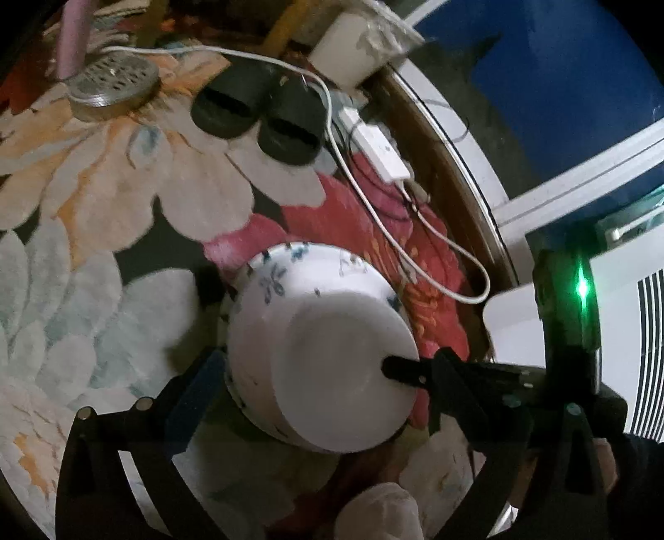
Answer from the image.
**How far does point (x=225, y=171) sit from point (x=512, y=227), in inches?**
22.7 inches

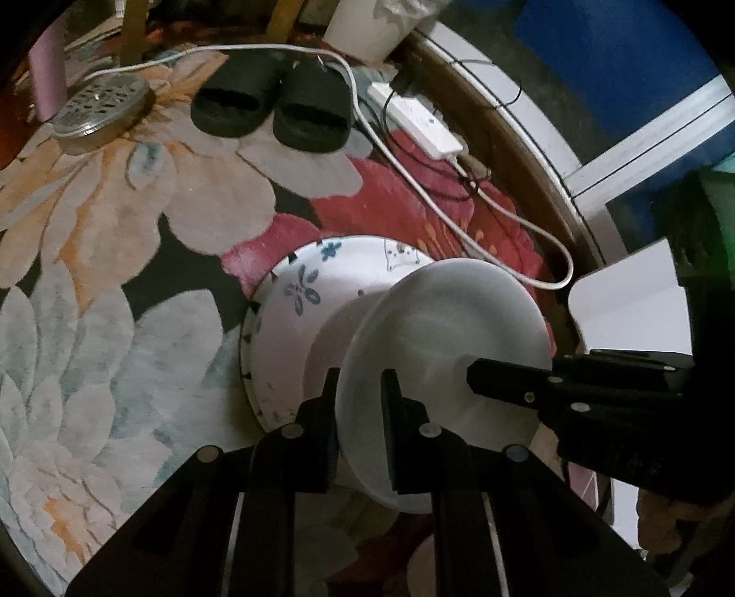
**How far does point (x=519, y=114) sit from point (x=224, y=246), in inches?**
23.2 inches

